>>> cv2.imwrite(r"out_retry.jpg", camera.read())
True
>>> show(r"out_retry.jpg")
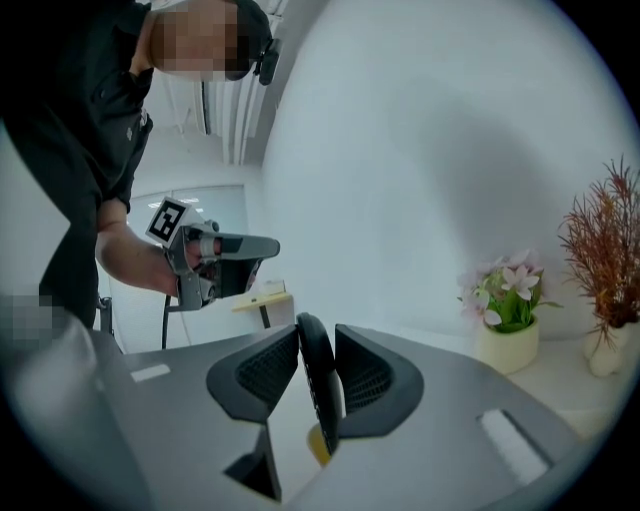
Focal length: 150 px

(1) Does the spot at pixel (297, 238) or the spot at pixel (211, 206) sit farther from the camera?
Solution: spot at pixel (211, 206)
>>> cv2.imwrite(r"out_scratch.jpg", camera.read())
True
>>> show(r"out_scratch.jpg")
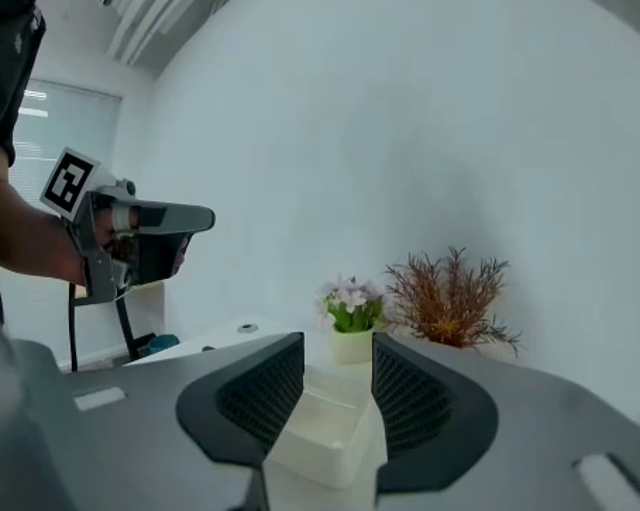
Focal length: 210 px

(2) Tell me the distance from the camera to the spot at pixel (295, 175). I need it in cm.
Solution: 63.8
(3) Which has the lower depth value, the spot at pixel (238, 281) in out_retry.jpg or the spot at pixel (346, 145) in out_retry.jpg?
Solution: spot at pixel (238, 281) in out_retry.jpg
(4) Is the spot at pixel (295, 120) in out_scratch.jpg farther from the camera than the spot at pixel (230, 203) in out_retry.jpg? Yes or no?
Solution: no
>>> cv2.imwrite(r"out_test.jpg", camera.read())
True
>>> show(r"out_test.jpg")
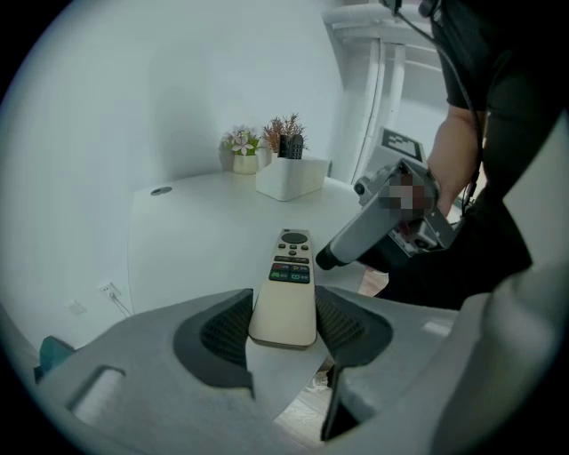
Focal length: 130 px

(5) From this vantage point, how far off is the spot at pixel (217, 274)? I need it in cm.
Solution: 14.6
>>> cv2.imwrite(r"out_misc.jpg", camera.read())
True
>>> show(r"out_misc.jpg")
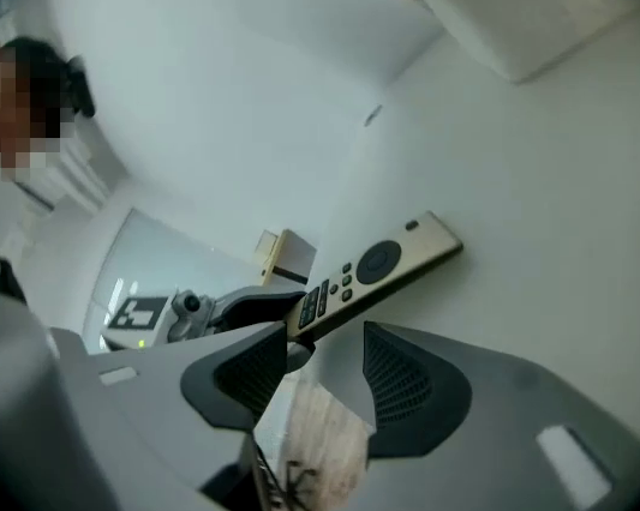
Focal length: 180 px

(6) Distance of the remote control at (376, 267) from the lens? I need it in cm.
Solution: 11.2
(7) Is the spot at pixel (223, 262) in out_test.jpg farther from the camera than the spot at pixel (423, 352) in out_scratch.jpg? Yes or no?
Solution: yes
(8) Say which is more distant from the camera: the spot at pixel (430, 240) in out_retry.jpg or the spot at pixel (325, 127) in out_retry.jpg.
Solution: spot at pixel (325, 127) in out_retry.jpg
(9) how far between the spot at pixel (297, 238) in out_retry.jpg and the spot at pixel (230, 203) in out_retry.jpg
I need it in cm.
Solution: 145.8
